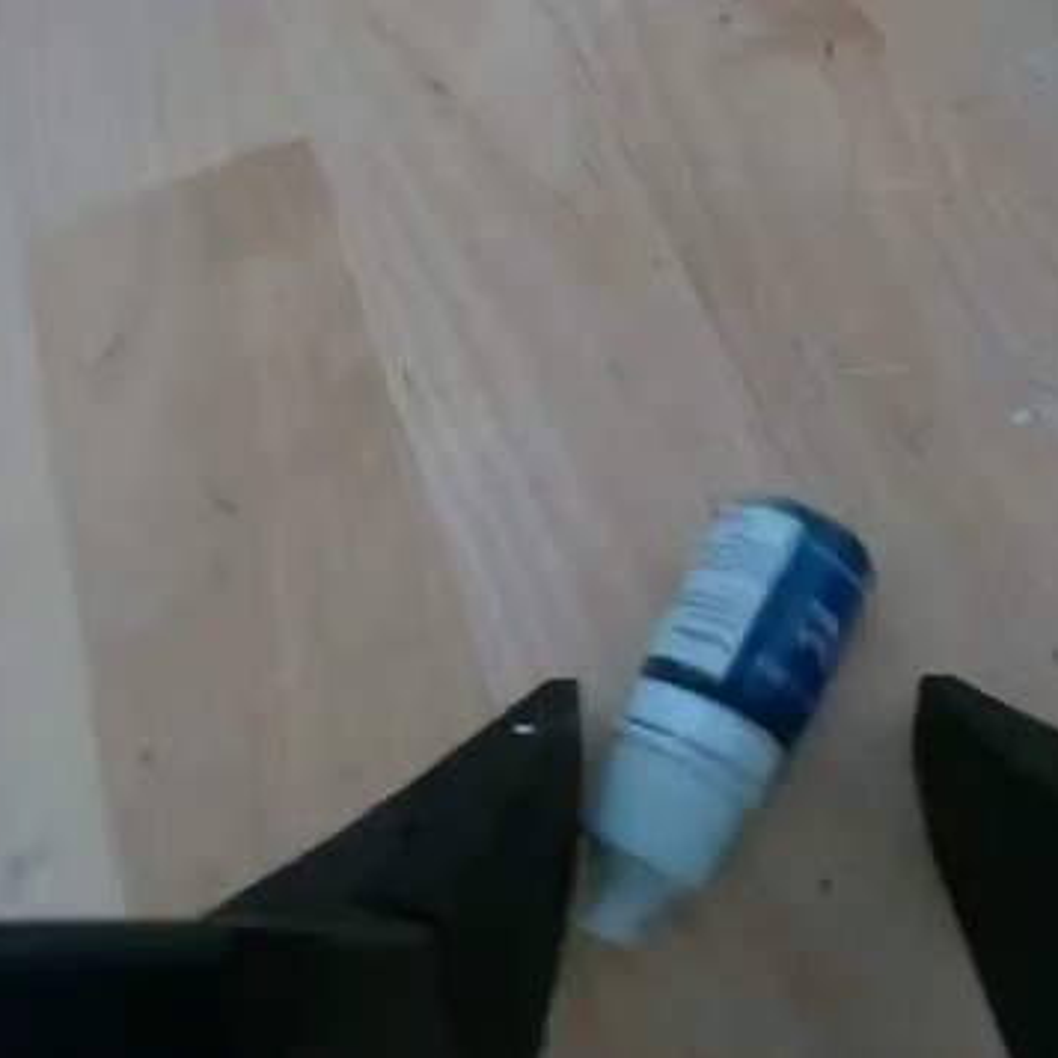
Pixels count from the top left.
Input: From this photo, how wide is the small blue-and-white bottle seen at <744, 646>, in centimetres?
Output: roughly 1.6 cm
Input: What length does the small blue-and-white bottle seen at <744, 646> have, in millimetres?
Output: It measures roughly 45 mm.
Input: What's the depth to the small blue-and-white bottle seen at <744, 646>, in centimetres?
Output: Maybe 8.6 cm.
